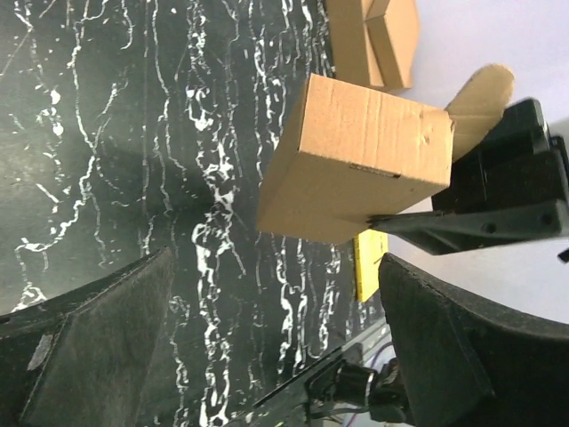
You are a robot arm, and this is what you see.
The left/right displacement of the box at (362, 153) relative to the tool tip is 4.8 centimetres to the right.
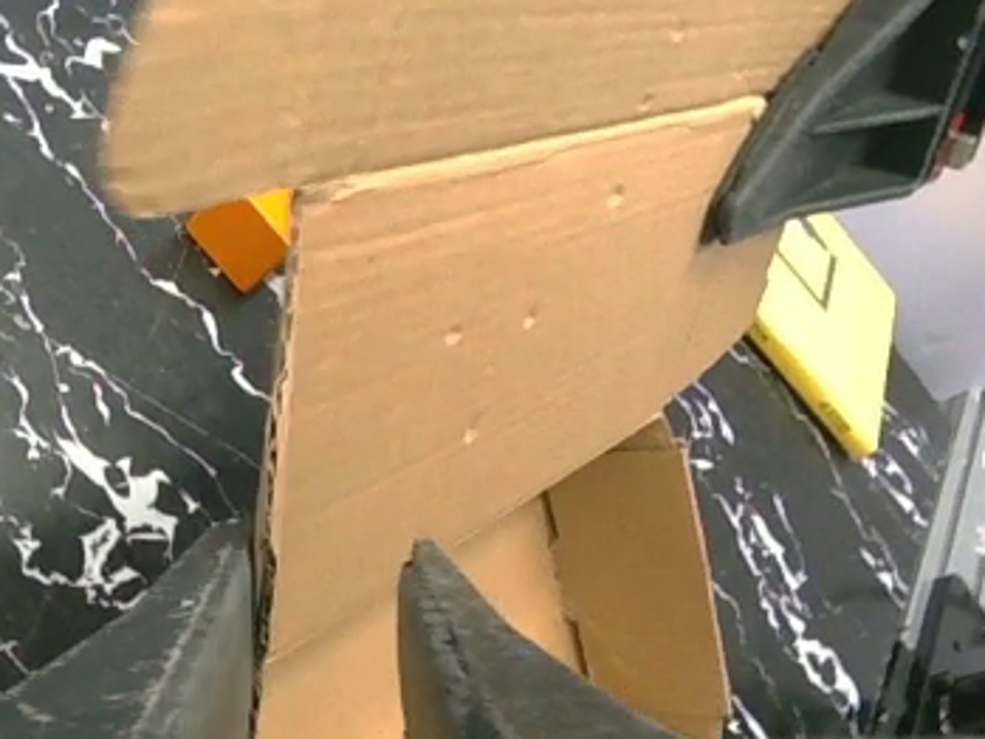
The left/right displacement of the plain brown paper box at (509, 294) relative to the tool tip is 3.4 centimetres to the right.
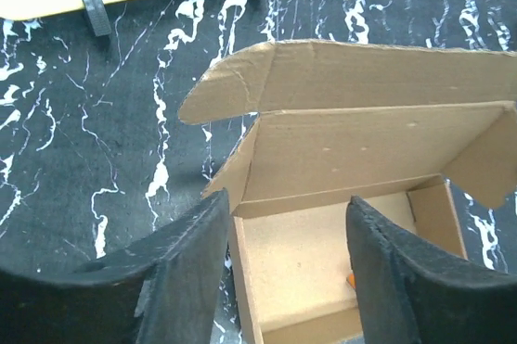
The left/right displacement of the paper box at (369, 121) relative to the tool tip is 4.6 centimetres to the right.
